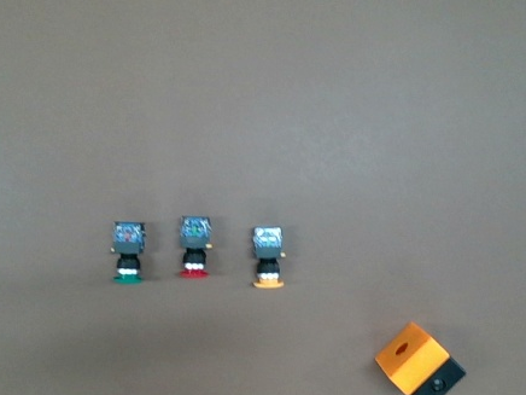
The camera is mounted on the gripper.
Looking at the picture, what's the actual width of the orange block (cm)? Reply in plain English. I'd estimate 7.1 cm.
